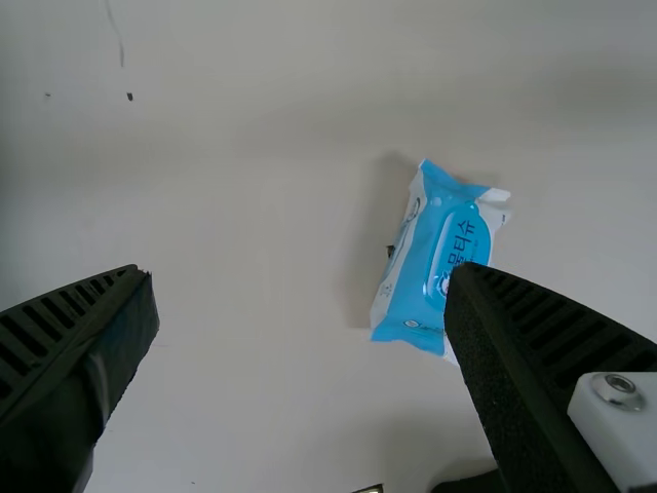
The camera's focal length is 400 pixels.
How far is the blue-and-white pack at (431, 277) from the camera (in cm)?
31.9
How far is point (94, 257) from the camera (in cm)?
29.6
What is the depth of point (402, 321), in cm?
29.9
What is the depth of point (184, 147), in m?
0.319
